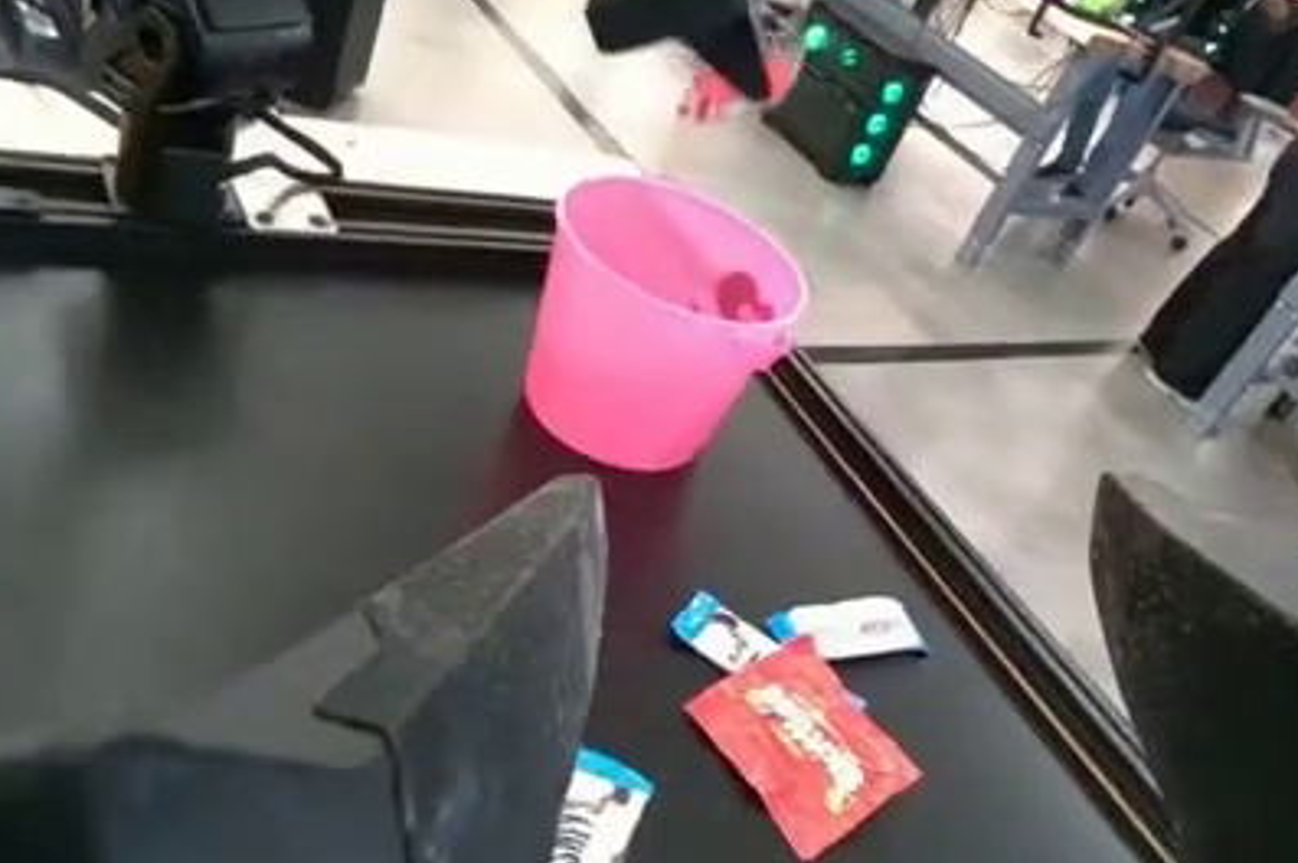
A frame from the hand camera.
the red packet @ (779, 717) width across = 3.2 inches
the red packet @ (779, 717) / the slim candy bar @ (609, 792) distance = 3.6 inches
